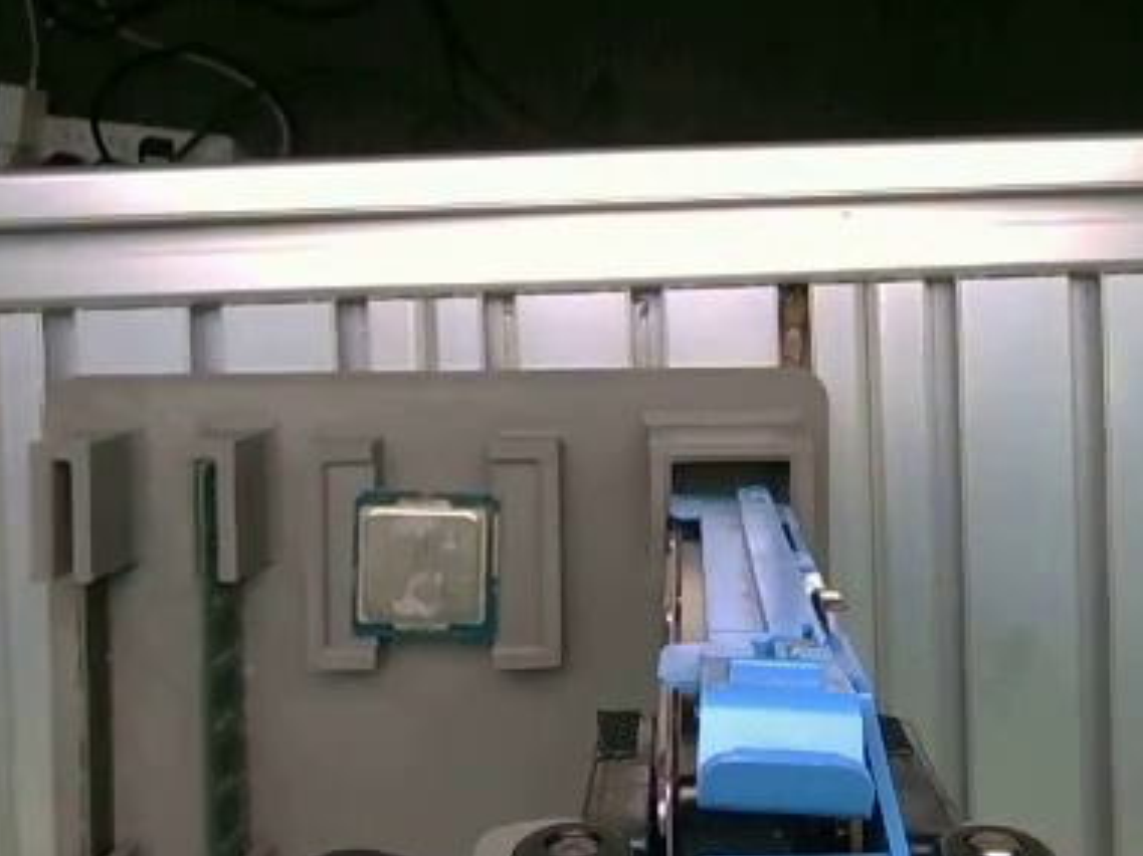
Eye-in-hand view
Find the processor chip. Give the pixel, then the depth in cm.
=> (426, 565), 30.2 centimetres
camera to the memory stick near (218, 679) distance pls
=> Approximately 29.7 centimetres.
